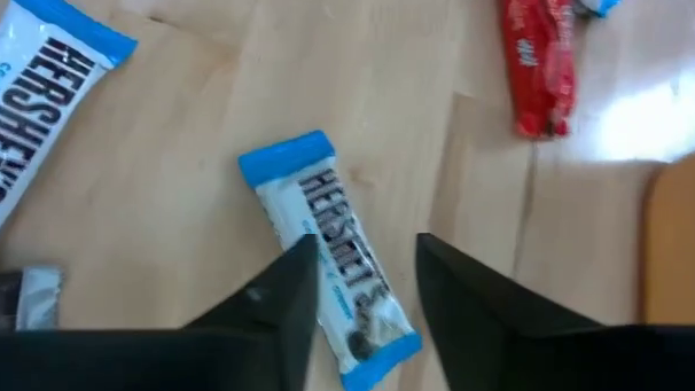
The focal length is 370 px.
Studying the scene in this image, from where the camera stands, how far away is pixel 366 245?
13.6 centimetres

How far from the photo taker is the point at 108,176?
120 millimetres

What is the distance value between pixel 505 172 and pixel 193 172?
0.415ft

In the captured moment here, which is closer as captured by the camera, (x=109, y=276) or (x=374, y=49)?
(x=109, y=276)

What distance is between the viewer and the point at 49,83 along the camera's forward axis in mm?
108

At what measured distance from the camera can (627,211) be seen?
18.1 cm

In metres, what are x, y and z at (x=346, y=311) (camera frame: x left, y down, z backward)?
(0.000, 0.040, -0.130)

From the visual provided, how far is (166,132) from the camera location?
12.6 cm

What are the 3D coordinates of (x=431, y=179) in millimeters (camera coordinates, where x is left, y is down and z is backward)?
(-34, -7, -153)

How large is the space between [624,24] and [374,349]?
0.667 ft

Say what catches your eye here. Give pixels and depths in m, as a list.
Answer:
- blue-and-white bar [333, 256]: 0.130 m

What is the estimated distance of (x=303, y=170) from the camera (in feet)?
0.43

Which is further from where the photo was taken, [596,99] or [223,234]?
[596,99]

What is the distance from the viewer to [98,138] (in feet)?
0.39

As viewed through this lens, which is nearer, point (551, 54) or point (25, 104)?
point (25, 104)

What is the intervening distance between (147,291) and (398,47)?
131 mm

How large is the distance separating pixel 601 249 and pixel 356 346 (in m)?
0.13

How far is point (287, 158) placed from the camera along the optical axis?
131 mm
